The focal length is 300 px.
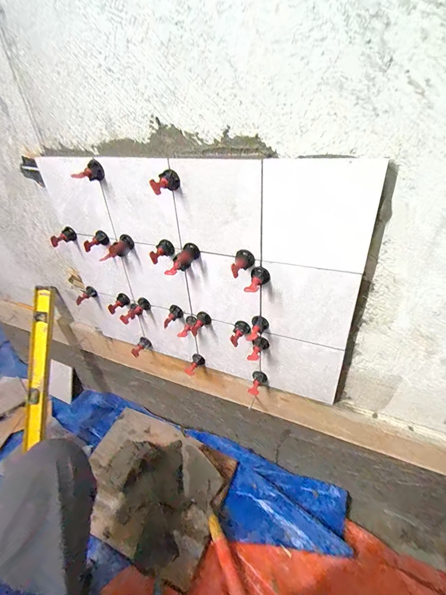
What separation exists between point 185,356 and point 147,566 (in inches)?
19.84

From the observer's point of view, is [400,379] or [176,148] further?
[400,379]

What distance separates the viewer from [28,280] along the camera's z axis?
3.060ft

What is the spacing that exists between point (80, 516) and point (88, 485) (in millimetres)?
50

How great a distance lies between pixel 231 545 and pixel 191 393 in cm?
37.4

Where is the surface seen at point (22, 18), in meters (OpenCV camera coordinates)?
(-0.297, -0.412, 0.443)

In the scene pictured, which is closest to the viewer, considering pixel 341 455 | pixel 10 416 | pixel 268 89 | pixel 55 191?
pixel 268 89

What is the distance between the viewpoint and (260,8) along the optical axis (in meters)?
0.328

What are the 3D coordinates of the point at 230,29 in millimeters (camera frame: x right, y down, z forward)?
(9, -310, 351)

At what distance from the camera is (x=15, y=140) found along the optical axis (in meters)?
0.598

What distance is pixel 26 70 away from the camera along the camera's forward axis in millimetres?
491

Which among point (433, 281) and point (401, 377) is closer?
point (433, 281)

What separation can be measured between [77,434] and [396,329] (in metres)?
1.007

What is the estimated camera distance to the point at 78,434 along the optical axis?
99.0 cm

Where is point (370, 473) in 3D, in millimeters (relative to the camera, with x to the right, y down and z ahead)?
(344, 410, 696)

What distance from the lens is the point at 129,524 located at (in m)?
0.761

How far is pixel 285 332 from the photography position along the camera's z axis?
53.8 cm

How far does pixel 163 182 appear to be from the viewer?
1.483ft

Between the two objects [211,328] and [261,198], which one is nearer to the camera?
[261,198]

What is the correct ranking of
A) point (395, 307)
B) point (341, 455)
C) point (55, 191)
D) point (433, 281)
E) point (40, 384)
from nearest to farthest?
point (433, 281), point (395, 307), point (55, 191), point (341, 455), point (40, 384)

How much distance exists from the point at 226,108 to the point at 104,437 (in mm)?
990

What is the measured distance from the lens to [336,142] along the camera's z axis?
36.7 cm

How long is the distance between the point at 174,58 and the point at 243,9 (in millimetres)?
102
